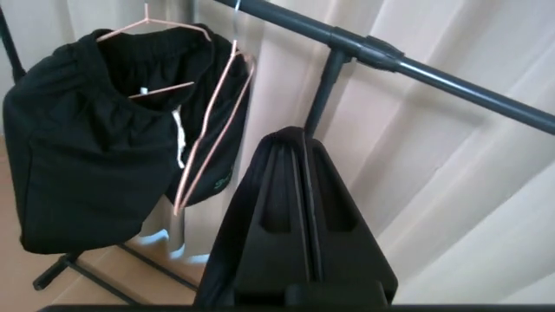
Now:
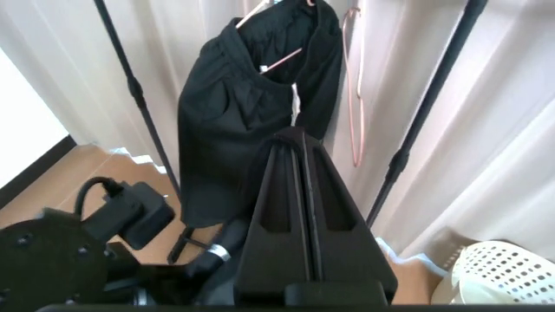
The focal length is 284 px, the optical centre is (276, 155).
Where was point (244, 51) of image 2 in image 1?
[102, 64]
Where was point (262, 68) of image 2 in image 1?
[142, 90]
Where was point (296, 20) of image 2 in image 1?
[196, 52]
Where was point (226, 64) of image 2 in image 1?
[82, 74]
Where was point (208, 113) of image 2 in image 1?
[47, 122]
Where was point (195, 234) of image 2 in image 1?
[82, 258]
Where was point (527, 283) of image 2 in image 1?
out of view
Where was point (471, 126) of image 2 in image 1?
[364, 195]
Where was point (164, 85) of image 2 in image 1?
hidden
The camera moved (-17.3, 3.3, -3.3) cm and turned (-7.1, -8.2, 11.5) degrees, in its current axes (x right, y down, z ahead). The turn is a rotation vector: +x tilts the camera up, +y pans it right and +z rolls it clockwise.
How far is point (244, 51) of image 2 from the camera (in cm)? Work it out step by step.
Match in image 1: (102, 64)
Lens distortion: small
With the camera's turn undone = (102, 64) rotated by (7.1, 8.2, -11.5) degrees = (131, 64)
Disparity in x = 131 - 244 = -113 px
Pixels from centre = 131 - 276 = -145 px
Depth = (focal length * move right - pixels from centre * move ahead) / disparity = (284 * (-17.3) - (-145) * (-3.3)) / (-113) = (-4913.2 - 478.5) / (-113) = -5391.7 / (-113) = 47.7 cm
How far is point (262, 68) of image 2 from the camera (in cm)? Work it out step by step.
Match in image 1: (142, 90)
Lens distortion: small
With the camera's turn undone = (142, 90) rotated by (7.1, 8.2, -11.5) degrees = (172, 81)
Disparity in x = 172 - 262 = -90 px
Pixels from centre = 172 - 276 = -104 px
Depth = (focal length * move right - pixels from centre * move ahead) / disparity = (284 * (-17.3) - (-104) * (-3.3)) / (-90) = (-4913.2 - 343.2) / (-90) = -5256.4 / (-90) = 58.4 cm
